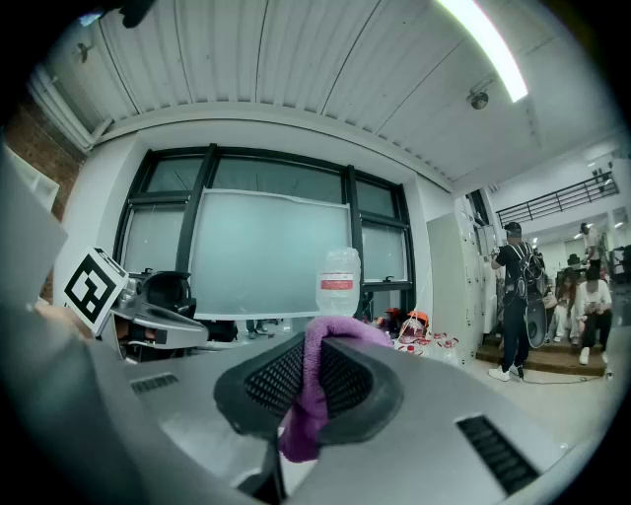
Operator: Which is farther out, the surface at (227, 325) or the surface at (322, 128)?
Options: the surface at (322, 128) | the surface at (227, 325)
Robot: the surface at (227, 325)
Operator: depth of the surface at (278, 121)
Options: 1.85 metres | 2.95 metres | 1.16 metres | 0.72 metres
Robot: 1.16 metres
Operator: Distance from camera: which is greater, the surface at (442, 342) or the surface at (430, 308)?
Options: the surface at (430, 308) | the surface at (442, 342)
Robot: the surface at (430, 308)
Operator: Now find how far the surface at (279, 145) is from the surface at (278, 121).
Options: 0.58 metres | 0.27 metres
Robot: 0.27 metres
Operator: What's the as-the-crow-flies distance from the surface at (430, 308) to the surface at (195, 161)?
Options: 23.08 metres | 3.21 metres | 11.96 metres | 6.20 metres
Robot: 3.21 metres
Operator: Any idea how far the surface at (227, 325) is from the surface at (322, 128)?
Options: 2.53 metres | 1.27 metres
Robot: 2.53 metres
Operator: Distance of the surface at (195, 161) from the lens?
Options: 0.77 metres | 1.24 metres | 0.47 metres
Robot: 1.24 metres
Operator: The surface at (279, 145) — depth?
Options: 1.40 metres | 0.71 metres | 2.75 metres
Robot: 1.40 metres
